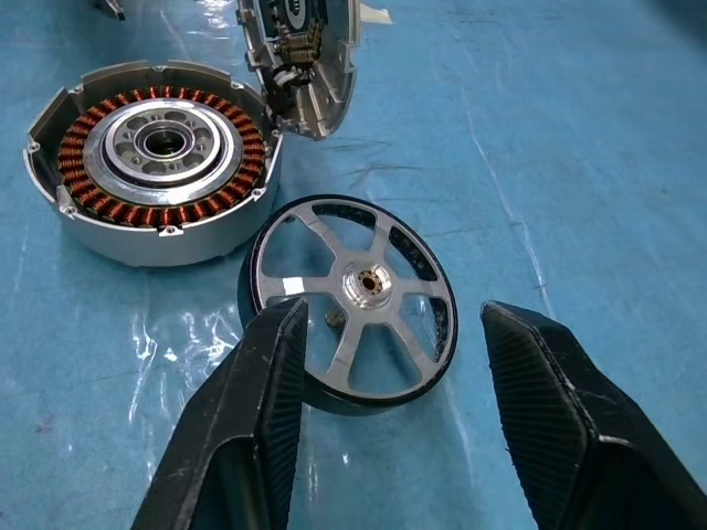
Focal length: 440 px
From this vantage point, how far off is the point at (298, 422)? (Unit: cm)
8.5 cm
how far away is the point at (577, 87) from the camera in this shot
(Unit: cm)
30.2 cm
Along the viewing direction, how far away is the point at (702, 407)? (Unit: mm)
186 mm
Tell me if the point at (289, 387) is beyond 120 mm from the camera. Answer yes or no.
no
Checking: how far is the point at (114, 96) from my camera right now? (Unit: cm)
19.0 cm
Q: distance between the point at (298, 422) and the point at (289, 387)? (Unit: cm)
1.3 cm
